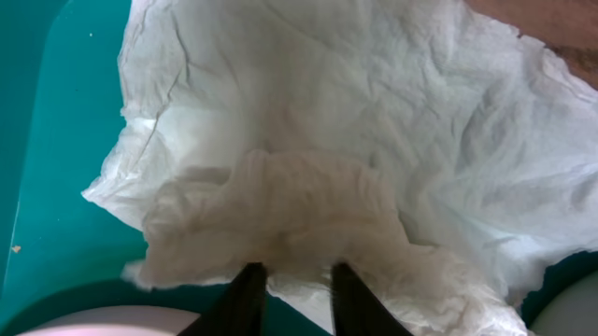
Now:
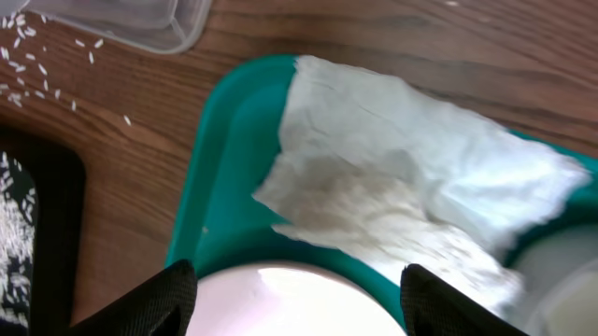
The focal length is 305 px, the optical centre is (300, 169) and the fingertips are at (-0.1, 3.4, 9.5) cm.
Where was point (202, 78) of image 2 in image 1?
out of view
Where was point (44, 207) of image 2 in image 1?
out of view
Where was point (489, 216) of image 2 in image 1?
[507, 236]
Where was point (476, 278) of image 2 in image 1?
out of view
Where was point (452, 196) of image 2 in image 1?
[447, 200]
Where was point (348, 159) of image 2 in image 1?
[263, 122]
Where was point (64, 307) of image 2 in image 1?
out of view
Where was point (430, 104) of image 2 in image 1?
[415, 2]
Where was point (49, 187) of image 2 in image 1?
out of view
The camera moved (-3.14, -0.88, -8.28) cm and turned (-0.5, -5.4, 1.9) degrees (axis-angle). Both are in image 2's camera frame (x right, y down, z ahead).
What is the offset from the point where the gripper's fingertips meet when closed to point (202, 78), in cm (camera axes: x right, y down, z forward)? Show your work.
Match in image 1: out of view, so can't triangulate
Depth by eye ≈ 18.6 cm
Right of the camera = (x − centre x) × depth / focal length = (202 − 300) × 18.6 / 305 = -6.0 cm
Down from the camera = (y − centre y) × depth / focal length = (78 − 169) × 18.6 / 305 = -5.5 cm
From the fingertips = (right, down, depth) − fingertips = (-6.0, -5.5, 18.6) − (-0.1, 3.4, 9.5) = (-5.9, -8.9, 9.1) cm
Between the fingers? no
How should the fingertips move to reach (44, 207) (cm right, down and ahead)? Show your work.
Match in image 1: out of view, so can't triangulate
Depth by eye ≈ 19.0 cm
Right of the camera ≈ -16.2 cm
Down from the camera ≈ 2.4 cm
From the fingertips = (right, down, depth) − fingertips = (-16.2, 2.4, 19.0) − (-0.1, 3.4, 9.5) = (-16.1, -1.0, 9.5) cm
Between the fingers? no
